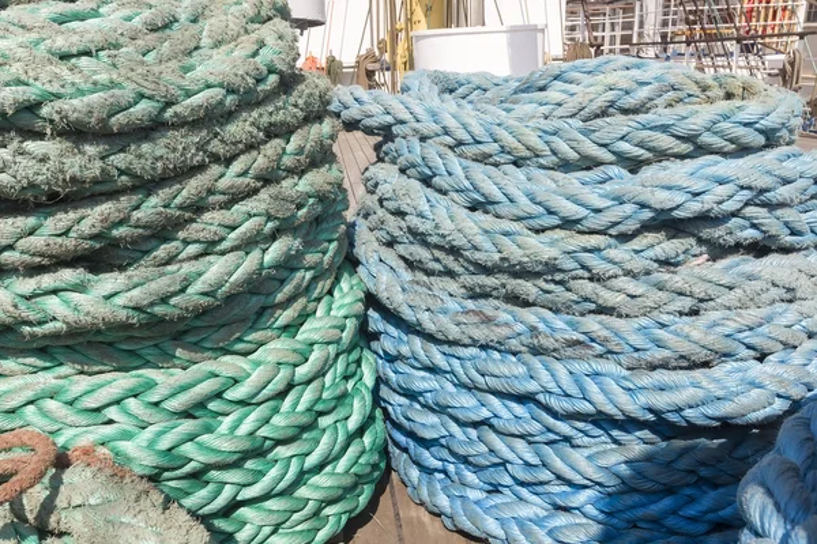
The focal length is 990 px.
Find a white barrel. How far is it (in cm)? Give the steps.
Position in the image: (481, 49)
Edges: (414, 51), (543, 48)
Apparent size = √((543 − 414)² + (51 − 48)²) = 129 px
Physical size ≈ 65.0 cm
Depth = focal length × physical size / apparent size = 990 × 65.0 / 129 = 498.8 cm
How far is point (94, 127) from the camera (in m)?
3.408
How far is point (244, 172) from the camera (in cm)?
363.0
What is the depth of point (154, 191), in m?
3.538
